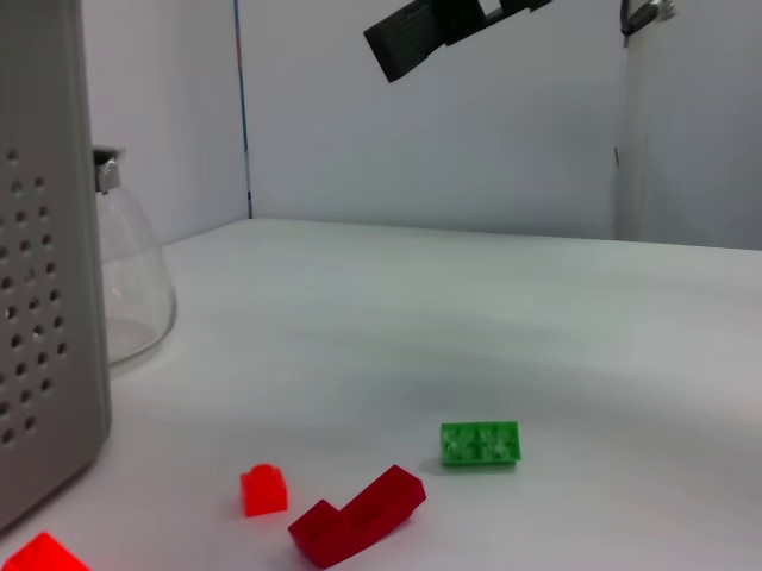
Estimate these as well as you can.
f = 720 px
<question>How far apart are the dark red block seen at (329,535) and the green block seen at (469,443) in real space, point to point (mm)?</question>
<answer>Roughly 84 mm in a straight line.</answer>
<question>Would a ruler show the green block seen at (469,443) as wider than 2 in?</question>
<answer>No.</answer>
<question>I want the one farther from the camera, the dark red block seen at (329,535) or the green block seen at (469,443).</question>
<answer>I think the green block.</answer>
